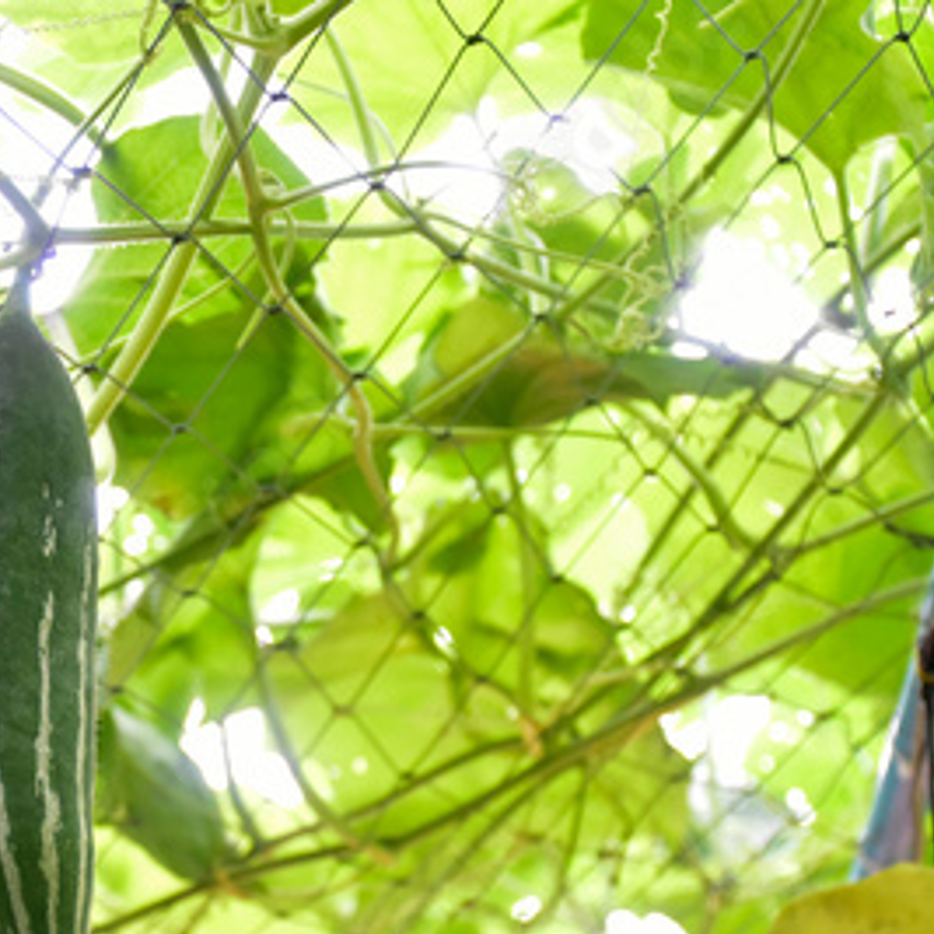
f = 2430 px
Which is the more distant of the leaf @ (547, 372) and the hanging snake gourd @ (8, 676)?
The leaf is more distant.
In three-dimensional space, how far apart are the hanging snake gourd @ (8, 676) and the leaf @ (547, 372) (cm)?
Close to 55.6 cm.
